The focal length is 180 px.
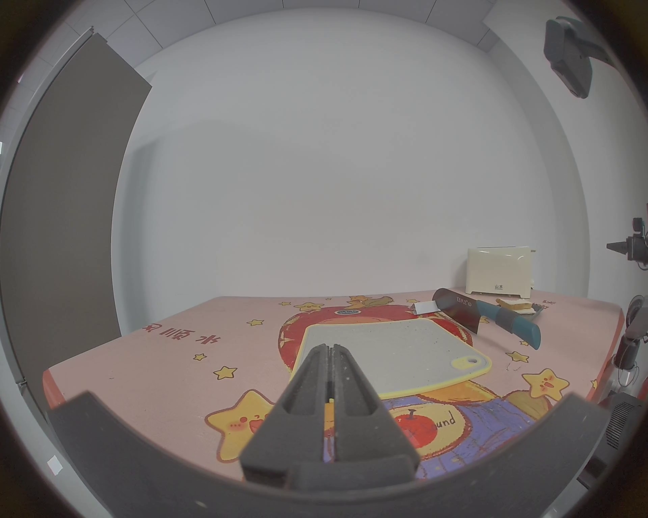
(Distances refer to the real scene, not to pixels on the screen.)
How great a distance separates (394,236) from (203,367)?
0.631m

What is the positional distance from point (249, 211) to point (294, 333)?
47.3cm

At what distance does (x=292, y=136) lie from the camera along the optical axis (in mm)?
592

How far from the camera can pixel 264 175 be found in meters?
0.594

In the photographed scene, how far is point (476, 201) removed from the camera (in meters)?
0.614

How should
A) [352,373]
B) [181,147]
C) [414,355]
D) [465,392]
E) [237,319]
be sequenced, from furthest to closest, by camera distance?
[181,147]
[237,319]
[414,355]
[465,392]
[352,373]

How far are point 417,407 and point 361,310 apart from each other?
31.7 cm

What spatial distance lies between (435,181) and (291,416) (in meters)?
0.811

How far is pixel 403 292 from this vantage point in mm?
613

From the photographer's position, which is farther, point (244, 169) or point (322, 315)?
point (244, 169)

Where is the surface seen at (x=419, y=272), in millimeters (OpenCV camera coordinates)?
(348, 49, 613)

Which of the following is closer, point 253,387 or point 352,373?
point 352,373

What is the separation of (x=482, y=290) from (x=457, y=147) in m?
0.645

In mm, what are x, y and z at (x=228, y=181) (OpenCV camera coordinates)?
(-376, -302, 591)

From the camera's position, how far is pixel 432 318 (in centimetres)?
34.1

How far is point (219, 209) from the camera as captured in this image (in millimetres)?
593

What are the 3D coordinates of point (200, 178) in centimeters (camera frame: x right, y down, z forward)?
(-51.3, -33.4, 58.7)

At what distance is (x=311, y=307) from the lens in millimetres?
480

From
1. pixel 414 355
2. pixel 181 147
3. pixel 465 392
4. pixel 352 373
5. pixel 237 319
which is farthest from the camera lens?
pixel 181 147

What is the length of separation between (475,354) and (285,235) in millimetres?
588

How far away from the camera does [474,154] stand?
2.001ft

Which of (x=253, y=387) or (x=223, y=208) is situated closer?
(x=253, y=387)

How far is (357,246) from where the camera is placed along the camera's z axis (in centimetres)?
60.6
